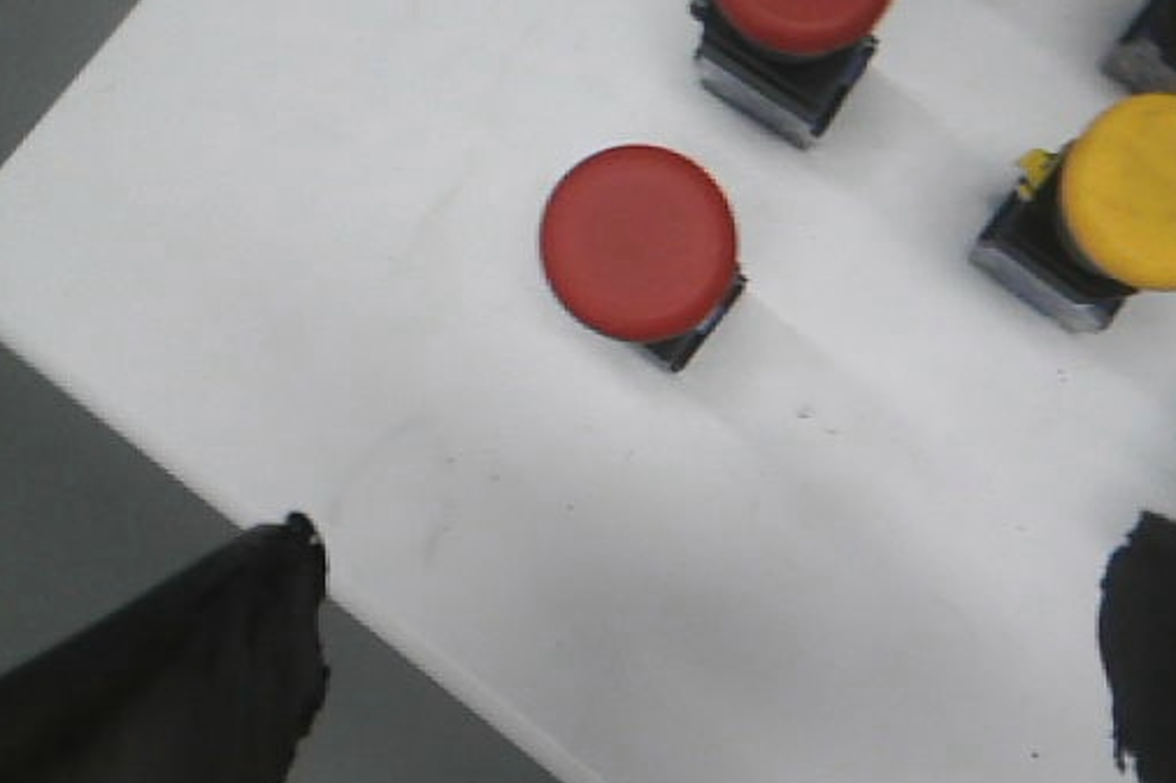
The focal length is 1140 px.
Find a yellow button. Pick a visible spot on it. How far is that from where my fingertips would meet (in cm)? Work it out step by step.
Where the fingertips would meet: pixel (721, 668), depth ~ 11.6 cm
Yellow button: pixel (1165, 182), depth ~ 22.1 cm
Ahead = object depth - fingertip depth = 22.1 - 11.6 = 10.5 cm
Right of the fingertips ~ 8.5 cm
Down from the fingertips ~ -6.4 cm
Distance = sqrt(ahead**2 + right**2 + down**2) = sqrt(10.5**2 + 8.5**2 + (-6.4)**2) = 14.9 cm
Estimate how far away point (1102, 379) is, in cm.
29.2
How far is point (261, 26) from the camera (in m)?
0.295
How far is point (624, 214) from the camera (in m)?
0.216
